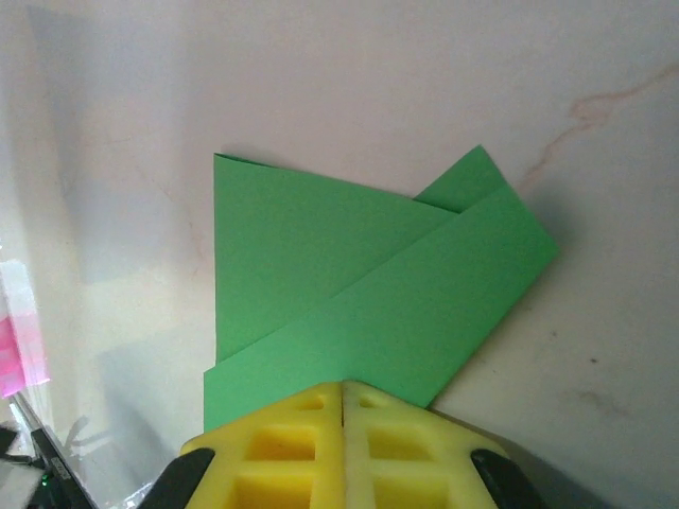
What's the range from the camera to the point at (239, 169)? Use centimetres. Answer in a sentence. The range from the camera to the point at (239, 169) is 10.2 cm.
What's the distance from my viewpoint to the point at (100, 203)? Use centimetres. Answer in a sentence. Looking through the camera, the point at (100, 203) is about 18.1 cm away.
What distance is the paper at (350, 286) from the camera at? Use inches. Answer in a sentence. From the lens, the paper at (350, 286) is about 3.4 in away.
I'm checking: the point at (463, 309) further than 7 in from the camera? Nope
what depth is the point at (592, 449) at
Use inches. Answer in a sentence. The point at (592, 449) lies at roughly 2.4 in from the camera.
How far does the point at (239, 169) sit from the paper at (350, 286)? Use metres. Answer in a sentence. The paper at (350, 286) and the point at (239, 169) are 0.041 m apart.
